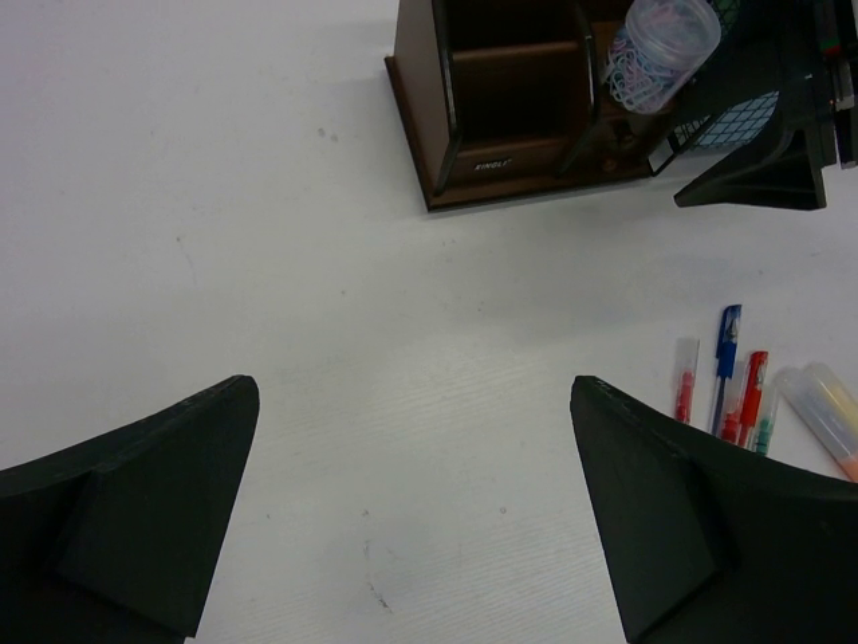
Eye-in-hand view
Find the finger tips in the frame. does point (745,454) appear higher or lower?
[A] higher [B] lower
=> B
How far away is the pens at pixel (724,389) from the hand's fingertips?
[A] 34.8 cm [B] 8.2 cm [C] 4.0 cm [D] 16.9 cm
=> A
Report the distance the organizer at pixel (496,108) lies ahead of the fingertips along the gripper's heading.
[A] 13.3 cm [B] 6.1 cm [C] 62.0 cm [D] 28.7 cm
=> D
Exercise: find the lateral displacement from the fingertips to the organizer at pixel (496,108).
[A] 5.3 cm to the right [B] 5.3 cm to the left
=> A
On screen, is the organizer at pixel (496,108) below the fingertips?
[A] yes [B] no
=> B
